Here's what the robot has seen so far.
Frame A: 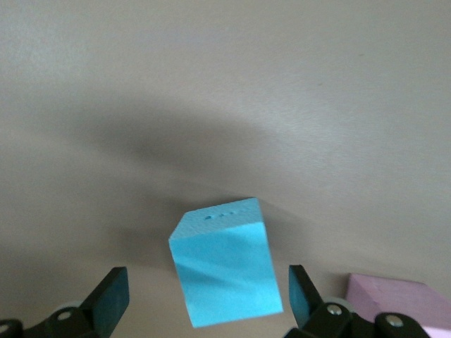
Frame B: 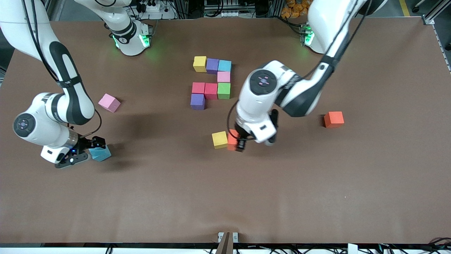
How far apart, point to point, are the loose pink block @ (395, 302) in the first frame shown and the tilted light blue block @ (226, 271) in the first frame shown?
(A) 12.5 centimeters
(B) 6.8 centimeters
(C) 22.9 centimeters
A
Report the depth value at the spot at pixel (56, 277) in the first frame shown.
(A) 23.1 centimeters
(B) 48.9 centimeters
A
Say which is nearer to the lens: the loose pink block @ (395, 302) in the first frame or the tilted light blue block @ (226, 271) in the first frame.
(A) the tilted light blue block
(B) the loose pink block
A
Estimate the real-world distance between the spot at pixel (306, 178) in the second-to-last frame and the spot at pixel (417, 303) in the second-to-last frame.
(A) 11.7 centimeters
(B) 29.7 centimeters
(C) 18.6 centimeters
A
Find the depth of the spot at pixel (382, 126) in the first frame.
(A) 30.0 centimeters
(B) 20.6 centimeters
B
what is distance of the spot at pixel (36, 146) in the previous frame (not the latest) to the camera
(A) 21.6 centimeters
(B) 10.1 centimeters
A
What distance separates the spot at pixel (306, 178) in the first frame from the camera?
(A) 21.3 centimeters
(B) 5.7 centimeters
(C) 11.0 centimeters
A
